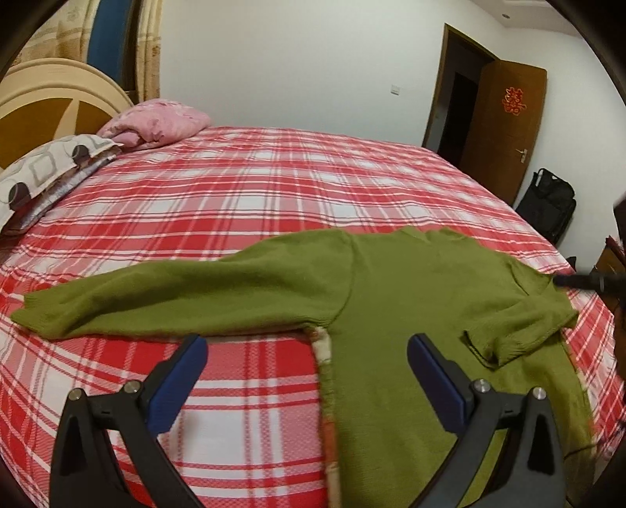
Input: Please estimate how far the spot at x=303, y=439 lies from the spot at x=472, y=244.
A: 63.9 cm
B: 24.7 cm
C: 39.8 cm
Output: C
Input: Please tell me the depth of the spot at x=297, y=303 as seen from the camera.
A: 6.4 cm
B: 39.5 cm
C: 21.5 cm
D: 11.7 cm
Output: C
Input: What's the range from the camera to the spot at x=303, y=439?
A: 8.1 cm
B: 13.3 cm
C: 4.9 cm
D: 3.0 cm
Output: B
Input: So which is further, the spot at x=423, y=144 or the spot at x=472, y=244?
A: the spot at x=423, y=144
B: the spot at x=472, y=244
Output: A
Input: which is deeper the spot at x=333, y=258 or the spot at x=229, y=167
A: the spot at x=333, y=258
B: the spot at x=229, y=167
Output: B
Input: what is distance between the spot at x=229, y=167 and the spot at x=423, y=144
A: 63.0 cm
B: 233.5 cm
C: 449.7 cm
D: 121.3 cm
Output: B
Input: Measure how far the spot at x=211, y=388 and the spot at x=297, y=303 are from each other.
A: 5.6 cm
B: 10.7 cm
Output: B
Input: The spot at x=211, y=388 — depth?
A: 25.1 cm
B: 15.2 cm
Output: B
